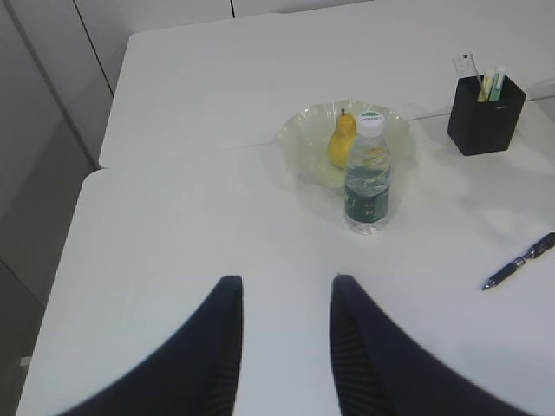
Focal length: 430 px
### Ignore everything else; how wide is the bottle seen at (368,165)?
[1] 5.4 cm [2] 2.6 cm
1

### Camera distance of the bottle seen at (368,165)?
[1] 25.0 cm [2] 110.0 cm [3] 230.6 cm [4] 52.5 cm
4

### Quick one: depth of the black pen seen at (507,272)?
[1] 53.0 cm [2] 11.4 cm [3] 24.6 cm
1

